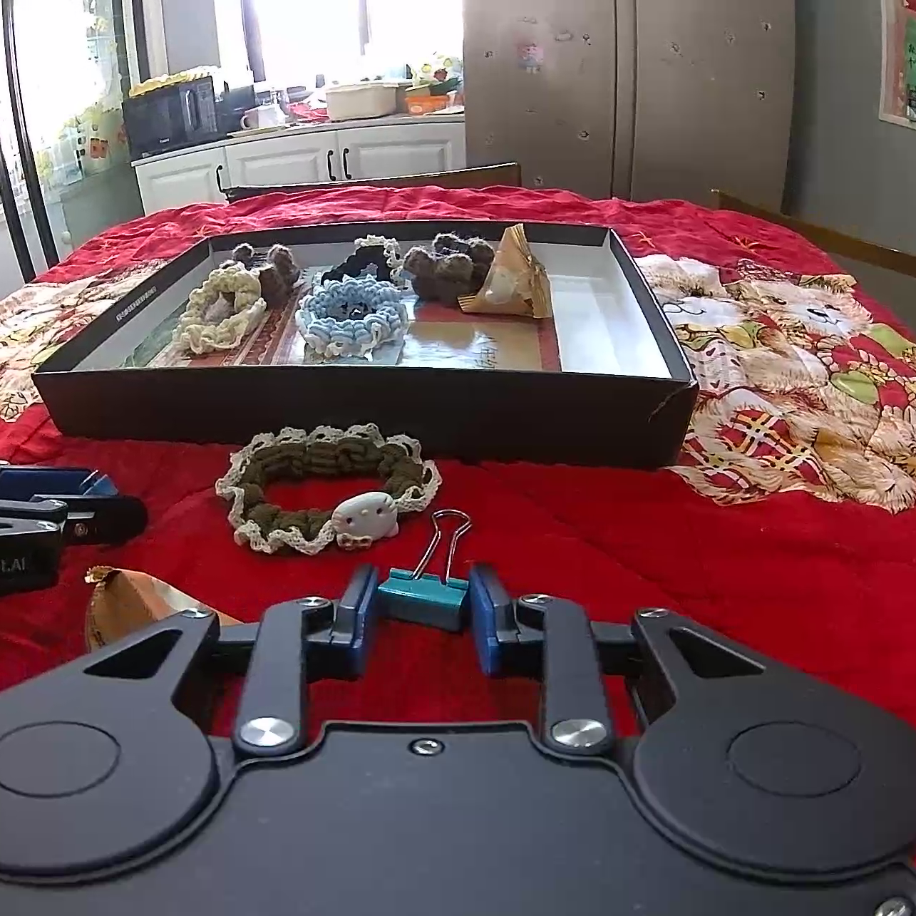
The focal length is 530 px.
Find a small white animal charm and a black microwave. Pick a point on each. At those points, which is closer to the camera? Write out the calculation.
Small white animal charm: pixel (363, 519), depth ≈ 17.9 cm
Black microwave: pixel (173, 117), depth ≈ 157.5 cm
Depths: 17.9 < 157.5
Closer to the camera: small white animal charm
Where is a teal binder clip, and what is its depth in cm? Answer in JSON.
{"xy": [419, 597], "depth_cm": 14.4}
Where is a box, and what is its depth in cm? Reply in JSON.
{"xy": [597, 384], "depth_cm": 18.3}
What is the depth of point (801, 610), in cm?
14.2
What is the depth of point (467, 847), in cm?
3.9
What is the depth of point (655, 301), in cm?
24.0
